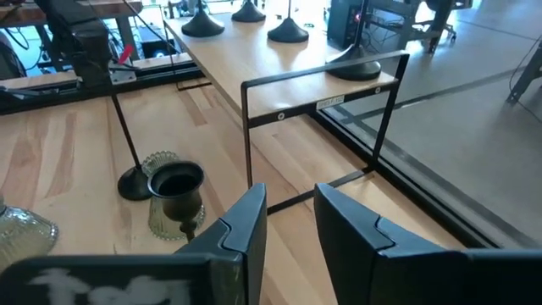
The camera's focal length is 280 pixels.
| nearest to cam (the spot at pixel (525,288)|the spot at pixel (417,37)) | the spot at pixel (525,288) |
| camera-to-spot at pixel (351,227) distance | 0.07 m |
| the spot at pixel (170,208)–the spot at pixel (537,219) distance | 1.91 m |
| measured distance the spot at pixel (525,288) to the spot at pixel (458,196) | 1.81 m |
| viewer distance to the spot at pixel (537,219) | 1.39 m |
